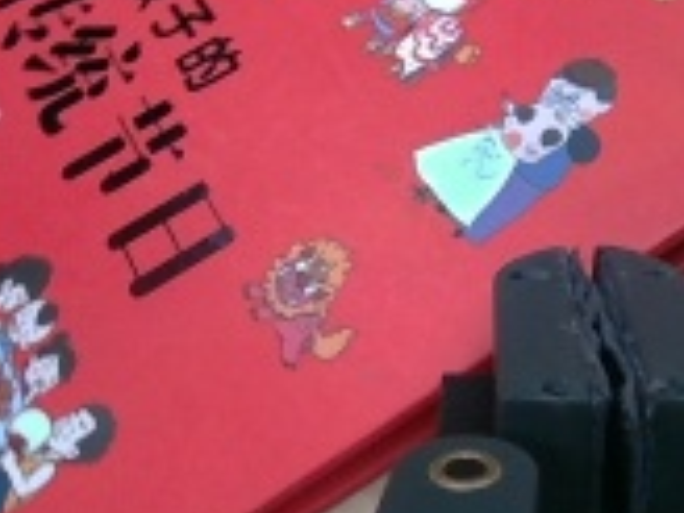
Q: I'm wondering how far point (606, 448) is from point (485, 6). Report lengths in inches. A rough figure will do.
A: 3 in
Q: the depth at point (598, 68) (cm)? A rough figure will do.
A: 11 cm
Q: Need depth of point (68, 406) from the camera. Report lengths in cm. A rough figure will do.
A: 10 cm
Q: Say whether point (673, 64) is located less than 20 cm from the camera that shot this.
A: Yes
